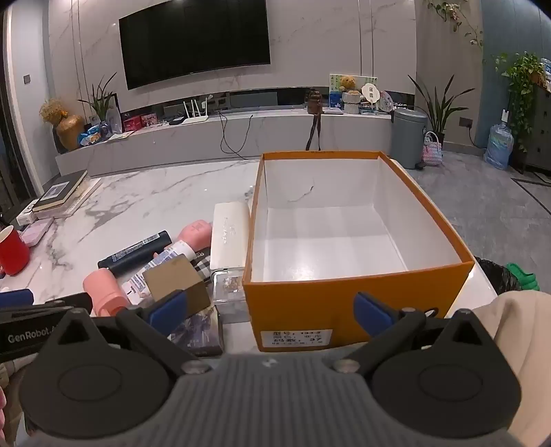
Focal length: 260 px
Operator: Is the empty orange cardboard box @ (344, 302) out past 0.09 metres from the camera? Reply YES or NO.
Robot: YES.
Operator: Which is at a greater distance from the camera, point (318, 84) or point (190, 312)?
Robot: point (318, 84)
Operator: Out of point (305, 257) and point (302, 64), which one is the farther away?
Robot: point (302, 64)
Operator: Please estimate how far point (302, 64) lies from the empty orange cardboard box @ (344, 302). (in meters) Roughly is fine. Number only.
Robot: 1.9
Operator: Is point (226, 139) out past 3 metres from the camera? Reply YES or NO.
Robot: NO.
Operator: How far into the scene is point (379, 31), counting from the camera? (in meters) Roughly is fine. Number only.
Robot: 1.4
